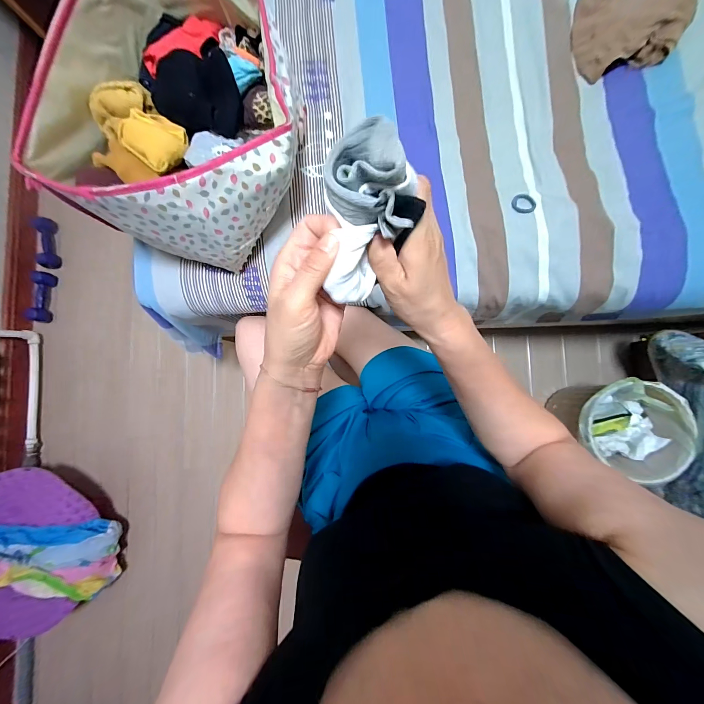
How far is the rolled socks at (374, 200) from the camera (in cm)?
21.8
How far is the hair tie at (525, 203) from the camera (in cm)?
55.5
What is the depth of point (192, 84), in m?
0.45
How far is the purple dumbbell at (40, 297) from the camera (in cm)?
126.3
